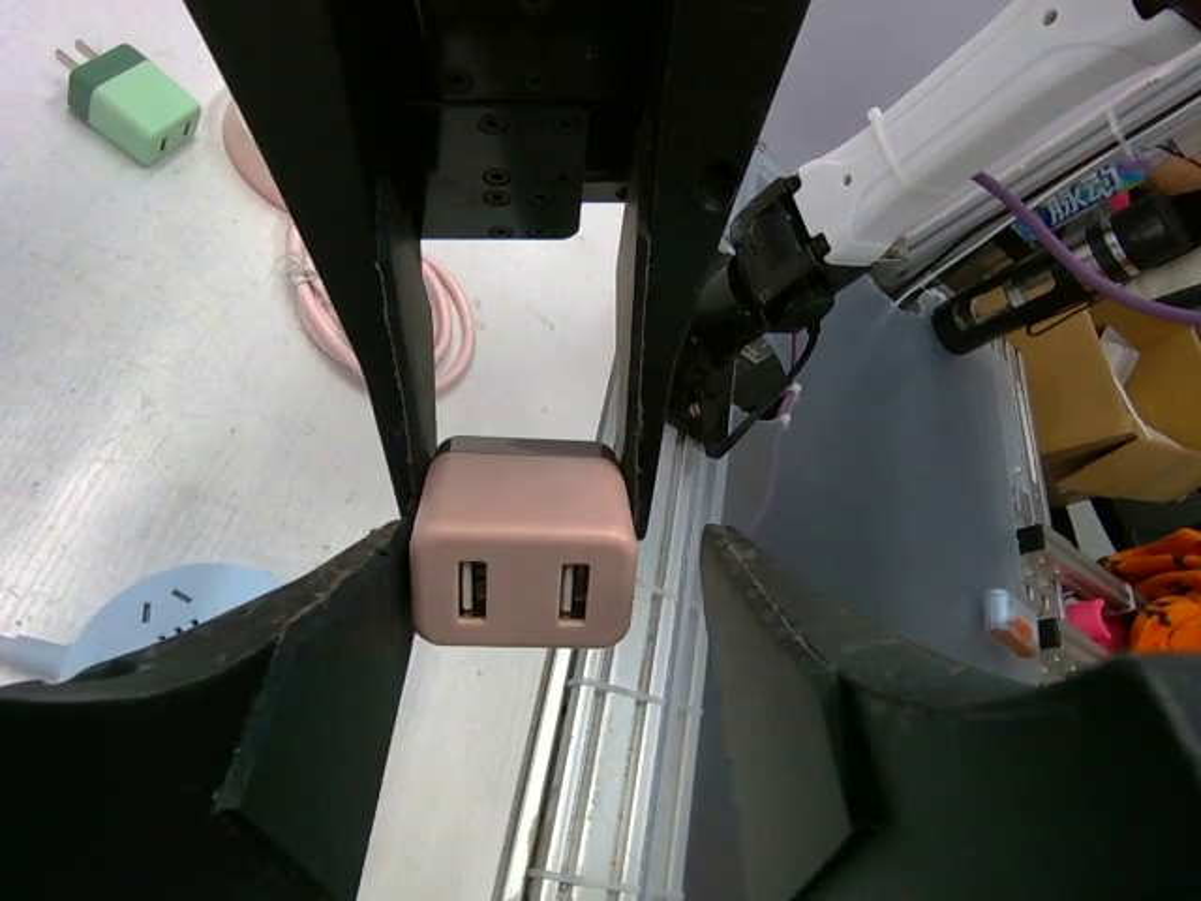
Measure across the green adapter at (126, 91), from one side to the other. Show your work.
True size: about 4.4 cm
Opposite edges: (96, 131), (149, 62)
Size in the image = sqrt((149 - 96)^2 + (131 - 62)^2) = 87 px
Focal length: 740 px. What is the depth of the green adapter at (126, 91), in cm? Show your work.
Depth = focal length * true size / size in the image = 740 * 4.4 / 87 = 37.4 cm
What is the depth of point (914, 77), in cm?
67.8
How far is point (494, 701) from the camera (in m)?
0.385
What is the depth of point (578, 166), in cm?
16.1
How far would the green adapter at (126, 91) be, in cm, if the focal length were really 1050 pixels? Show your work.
Depth = focal length * true size / size in the image = 1050 * 4.4 / 87 = 53.1 cm
